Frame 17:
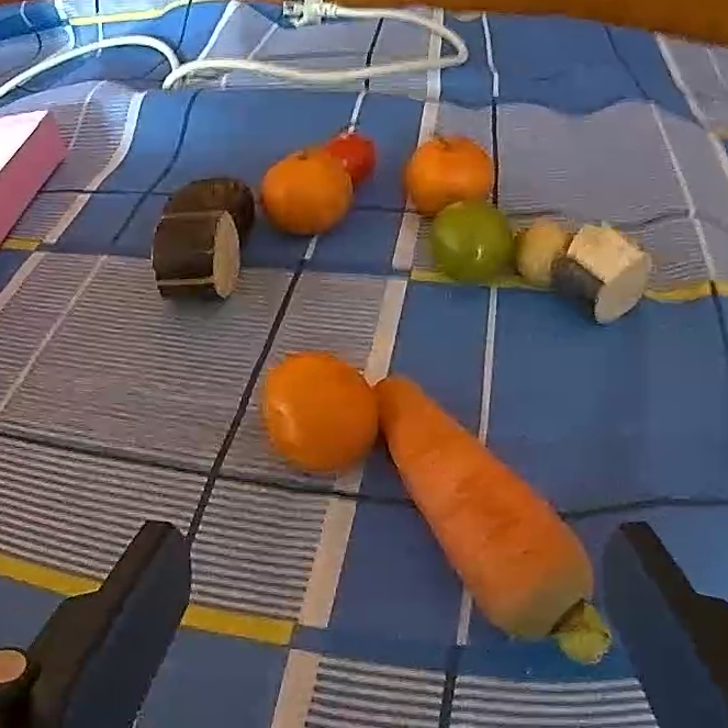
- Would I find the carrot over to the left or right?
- Right
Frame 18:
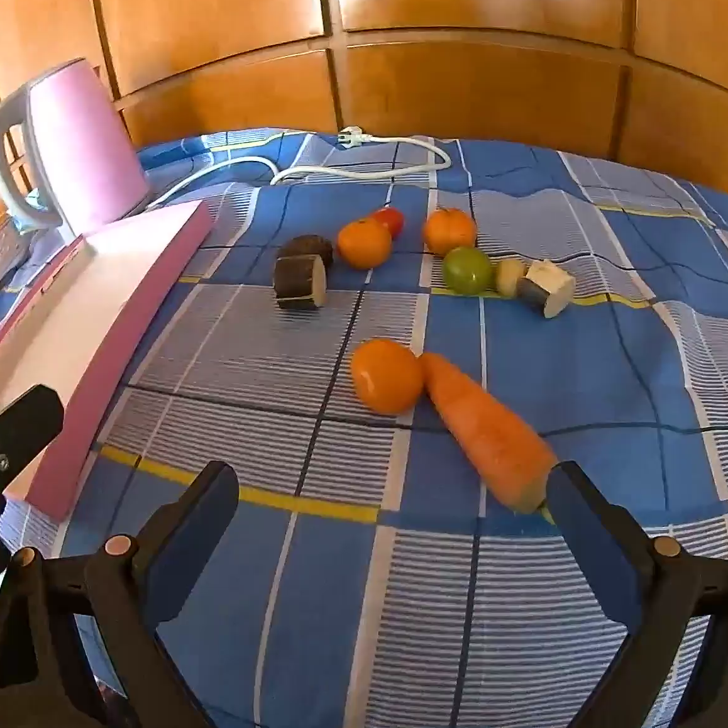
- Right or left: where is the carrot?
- Right
